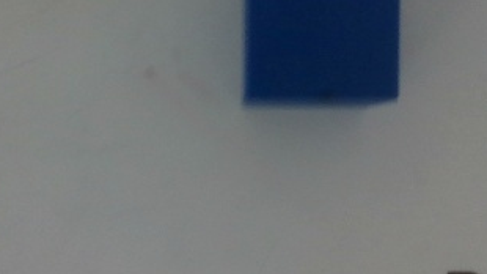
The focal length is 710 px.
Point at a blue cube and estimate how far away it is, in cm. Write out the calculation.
Pixel: (322, 5)
Edges: (245, 25), (398, 25)
Apparent size = 398 - 245 = 153 px
True size: about 5.1 cm
Depth = focal length * true size / apparent size = 710 * 5.1 / 153 = 23.7 cm
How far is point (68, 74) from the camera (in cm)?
30.0
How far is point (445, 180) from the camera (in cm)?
28.7
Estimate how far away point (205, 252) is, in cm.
29.4
